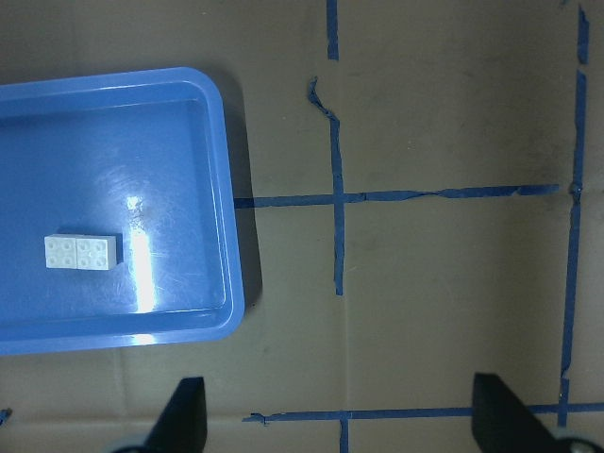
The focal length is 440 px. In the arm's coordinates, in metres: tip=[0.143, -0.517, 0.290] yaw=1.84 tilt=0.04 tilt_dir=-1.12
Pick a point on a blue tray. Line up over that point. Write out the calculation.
Blue tray: pixel (120, 155)
Where the gripper would land: (327, 254)
Offset right in the image ≈ -0.209 m
Offset up in the image ≈ 0.106 m
Image right, in the arm's axes = (cos(yaw), sin(yaw)) = (cos(1.84), sin(1.84)) = (-0.266, 0.964)
Image up, in the arm's axes = (-sin(yaw), cos(yaw)) = (-0.964, -0.266)
Move = offset right × image right + offset up × image up = -0.209 × (-0.266, 0.964) + 0.106 × (-0.964, -0.266) = (-0.047, -0.230) m
Goal = tip + move = (0.143, -0.517) + (-0.047, -0.230) = (0.096, -0.747) m
Length of the move = √((-0.047)² + (-0.230)²) = 0.235 m
Lined up to begin with (within 0.02 m)? 0.235 ≥ 0.02, so no
